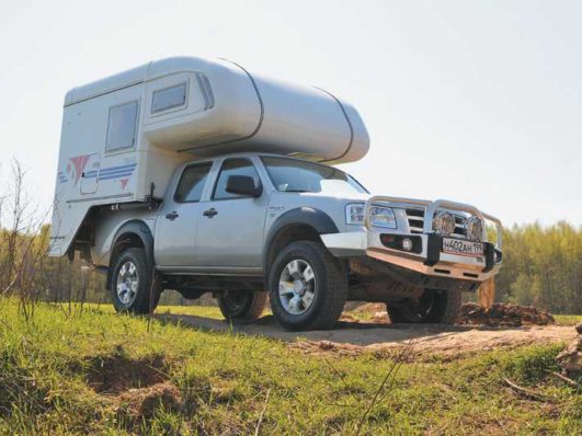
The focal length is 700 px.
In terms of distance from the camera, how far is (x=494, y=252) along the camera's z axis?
8270 mm

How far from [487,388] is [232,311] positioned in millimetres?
7331

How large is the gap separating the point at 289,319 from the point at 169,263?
2.58m

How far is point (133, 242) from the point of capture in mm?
10552

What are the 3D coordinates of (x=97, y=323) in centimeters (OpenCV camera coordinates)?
(-172, 94, 625)

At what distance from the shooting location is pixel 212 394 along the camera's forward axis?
4.38 m

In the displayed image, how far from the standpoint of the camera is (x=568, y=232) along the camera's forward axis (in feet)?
166

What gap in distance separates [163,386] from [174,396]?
0.42ft

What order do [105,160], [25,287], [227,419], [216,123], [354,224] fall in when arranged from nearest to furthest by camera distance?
[227,419] → [25,287] → [354,224] → [216,123] → [105,160]

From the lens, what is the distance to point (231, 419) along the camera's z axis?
413cm

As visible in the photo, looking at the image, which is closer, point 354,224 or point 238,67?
point 354,224

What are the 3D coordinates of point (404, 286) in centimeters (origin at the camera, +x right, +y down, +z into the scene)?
(130, 78, 798)

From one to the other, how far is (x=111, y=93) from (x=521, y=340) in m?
7.52

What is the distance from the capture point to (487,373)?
4777 millimetres

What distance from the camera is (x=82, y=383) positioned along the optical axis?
451cm

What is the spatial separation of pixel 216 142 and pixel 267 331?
2968 mm

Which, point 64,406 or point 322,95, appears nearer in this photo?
point 64,406

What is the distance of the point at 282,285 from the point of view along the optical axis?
25.7 feet

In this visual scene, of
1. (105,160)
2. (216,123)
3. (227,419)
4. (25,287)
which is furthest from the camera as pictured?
(105,160)

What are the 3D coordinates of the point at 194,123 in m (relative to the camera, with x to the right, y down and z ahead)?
(-1.26, -1.24, 9.18)

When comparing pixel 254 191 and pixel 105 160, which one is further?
pixel 105 160

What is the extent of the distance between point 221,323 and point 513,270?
151 ft

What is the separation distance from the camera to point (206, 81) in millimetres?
9095
